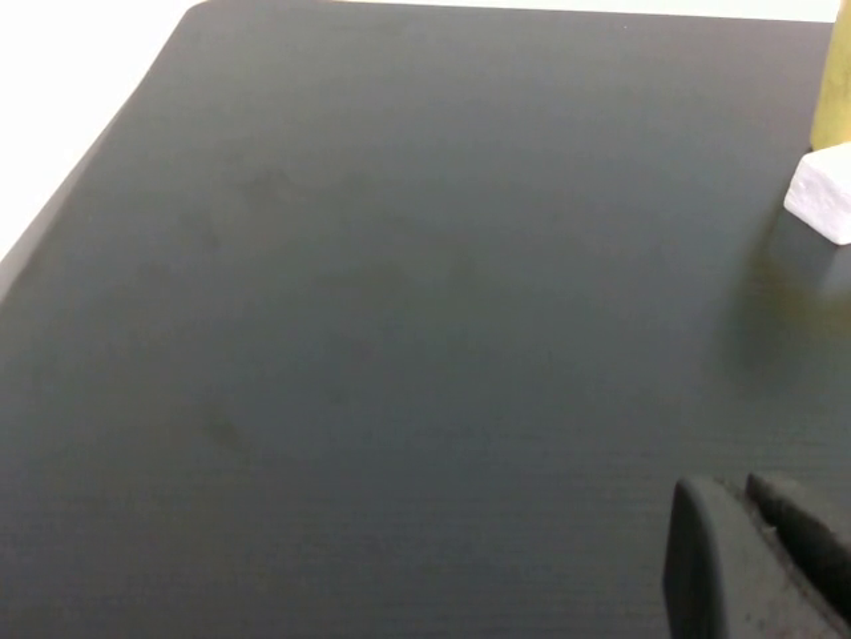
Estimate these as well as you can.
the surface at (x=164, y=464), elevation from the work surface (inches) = 0.0
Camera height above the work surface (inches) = 7.4
